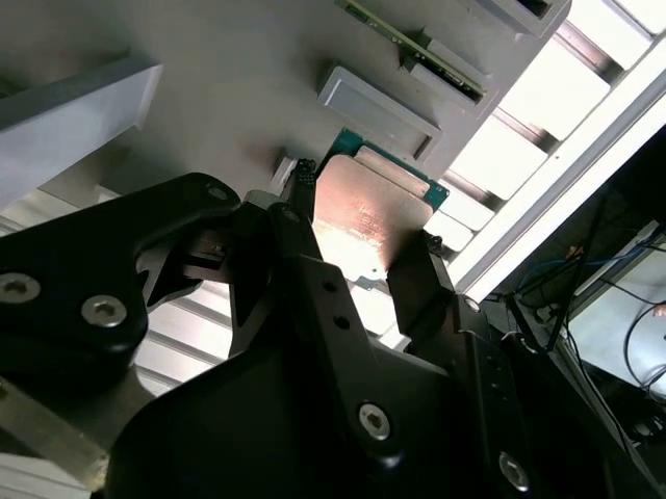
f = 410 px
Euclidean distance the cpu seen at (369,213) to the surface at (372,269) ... 2.3 centimeters
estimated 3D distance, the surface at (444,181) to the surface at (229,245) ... 14.4 centimeters
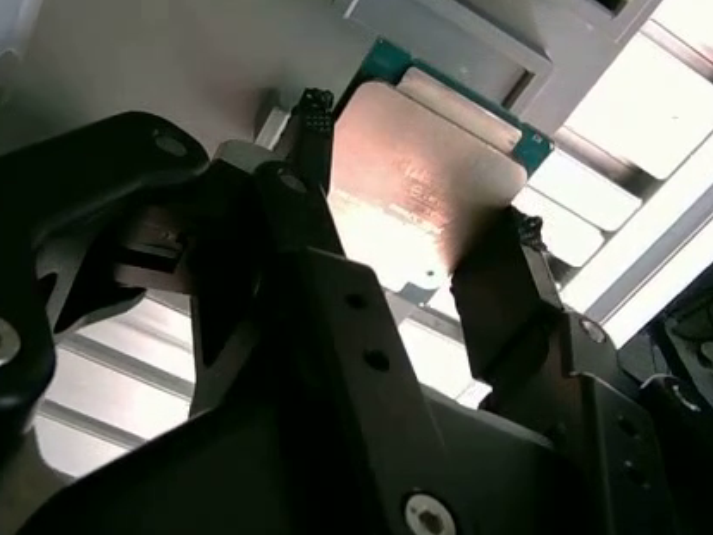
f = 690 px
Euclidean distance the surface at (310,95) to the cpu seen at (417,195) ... 3.1 centimeters
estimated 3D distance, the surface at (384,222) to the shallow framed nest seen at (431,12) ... 5.7 centimeters
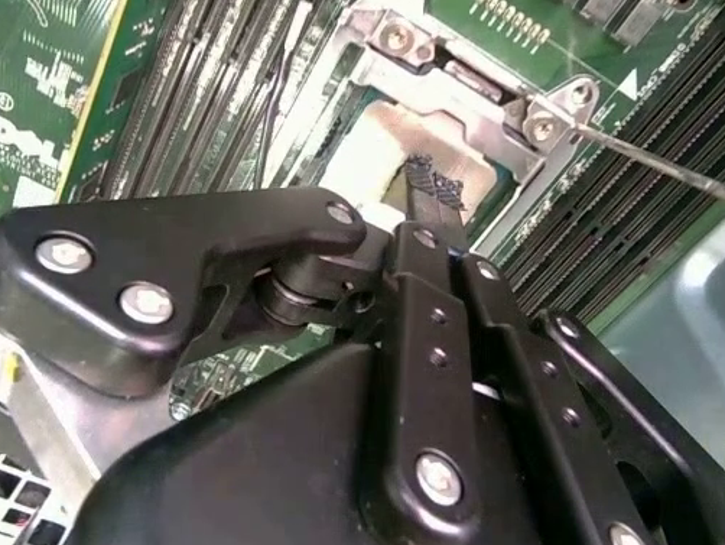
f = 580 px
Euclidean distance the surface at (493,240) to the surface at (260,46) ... 8.8 centimeters
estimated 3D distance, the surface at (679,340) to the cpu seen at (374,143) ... 10.8 centimeters
